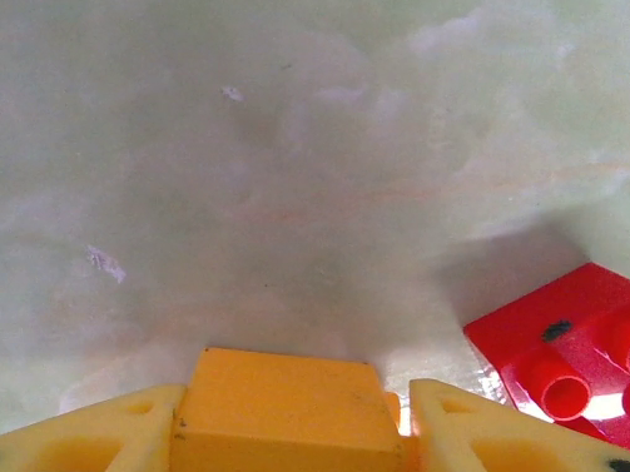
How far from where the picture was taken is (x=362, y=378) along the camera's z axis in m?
0.103

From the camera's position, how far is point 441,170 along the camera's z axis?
0.339ft

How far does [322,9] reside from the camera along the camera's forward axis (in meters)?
0.095

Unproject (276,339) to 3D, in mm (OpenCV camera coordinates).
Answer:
(-9, 23, 110)

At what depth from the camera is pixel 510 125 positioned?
0.102m

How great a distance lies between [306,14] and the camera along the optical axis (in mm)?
95

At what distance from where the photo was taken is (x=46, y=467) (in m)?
0.067

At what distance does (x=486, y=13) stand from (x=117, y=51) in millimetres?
74

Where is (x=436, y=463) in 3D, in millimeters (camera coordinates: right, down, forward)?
(17, 32, 70)

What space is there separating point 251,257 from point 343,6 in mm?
54

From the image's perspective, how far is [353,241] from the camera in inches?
4.16

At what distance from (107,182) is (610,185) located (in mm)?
106

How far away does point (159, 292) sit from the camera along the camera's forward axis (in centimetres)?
10.6

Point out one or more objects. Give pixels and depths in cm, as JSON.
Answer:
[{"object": "orange brick", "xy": [276, 398], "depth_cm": 9.0}, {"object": "long red brick", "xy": [589, 353], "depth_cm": 9.3}]

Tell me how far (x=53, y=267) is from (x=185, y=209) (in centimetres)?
3.2
